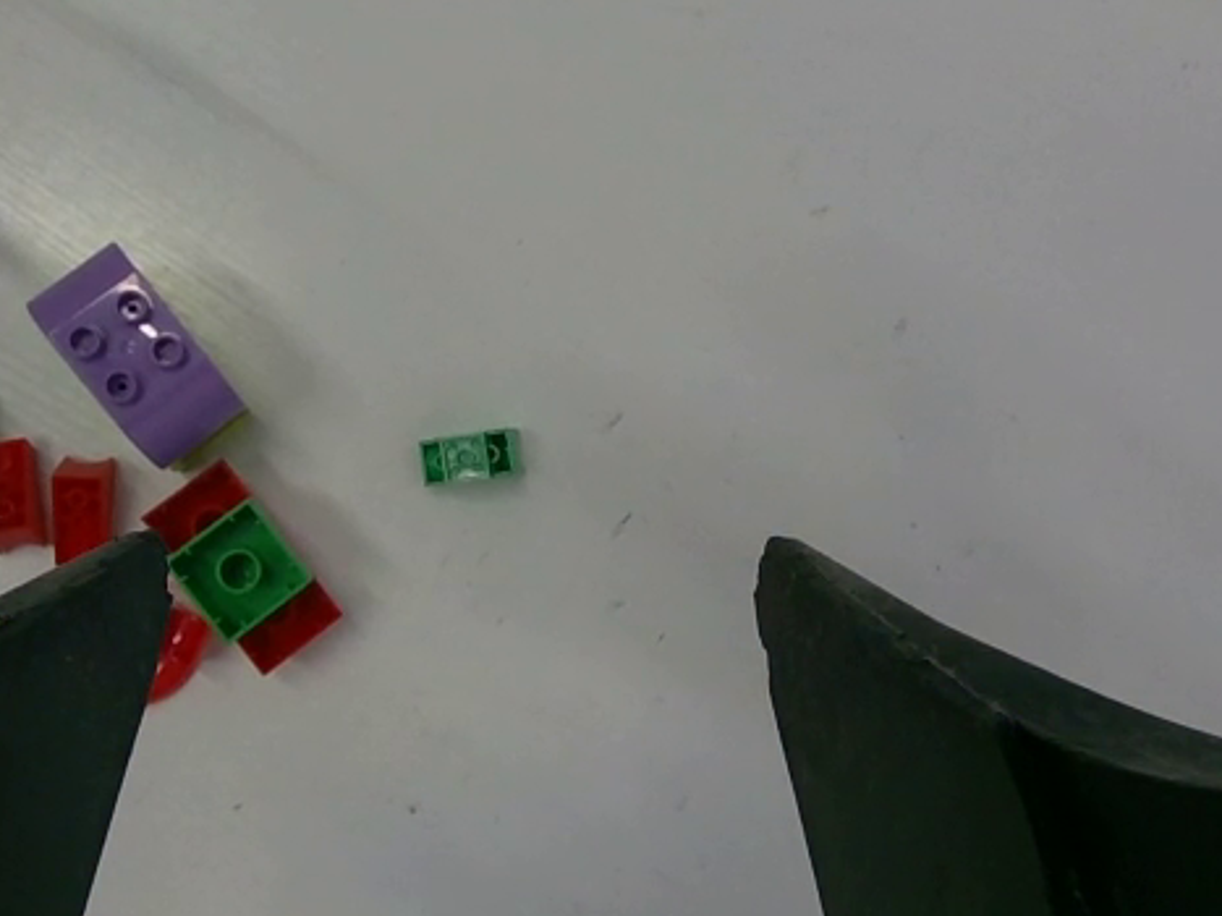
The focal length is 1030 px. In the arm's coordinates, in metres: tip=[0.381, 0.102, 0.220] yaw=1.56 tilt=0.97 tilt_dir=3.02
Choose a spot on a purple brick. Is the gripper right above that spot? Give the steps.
Purple brick: at (103, 317)
Spot straight below the gripper: (388, 536)
Gap right in the picture ≈ -0.085 m
Gap up in the picture ≈ 0.062 m
Picture right, in the arm's axes = (cos(yaw), sin(yaw)) = (cos(1.56), sin(1.56)) = (0.011, 1.000)
Picture up, in the arm's axes = (-sin(yaw), cos(yaw)) = (-1.000, 0.011)
Move = gap right × picture right + gap up × picture up = -0.085 × (0.011, 1.000) + 0.062 × (-1.000, 0.011) = (-0.063, -0.084) m
Goal = tip + move = (0.381, 0.102) + (-0.063, -0.084) = (0.318, 0.018) m
Length of the move = √((-0.063)² + (-0.084)²) = 0.105 m
Lined up (within 0.02 m)? 0.105 ≥ 0.02, so no
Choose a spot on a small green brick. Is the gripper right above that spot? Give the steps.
Small green brick: at (239, 569)
Spot straight below the gripper: (388, 536)
Gap right in the picture ≈ -0.047 m
Gap up in the picture ≈ -0.010 m
Picture right, in the arm's axes = (cos(yaw), sin(yaw)) = (cos(1.56), sin(1.56)) = (0.011, 1.000)
Picture up, in the arm's axes = (-sin(yaw), cos(yaw)) = (-1.000, 0.011)
Move = gap right × picture right + gap up × picture up = -0.047 × (0.011, 1.000) + (-0.010) × (-1.000, 0.011) = (0.009, -0.047) m
Goal = tip + move = (0.381, 0.102) + (0.009, -0.047) = (0.390, 0.055) m
Length of the move = √(0.009² + (-0.047)²) = 0.048 m
Lined up (within 0.02 m)? 0.048 ≥ 0.02, so no
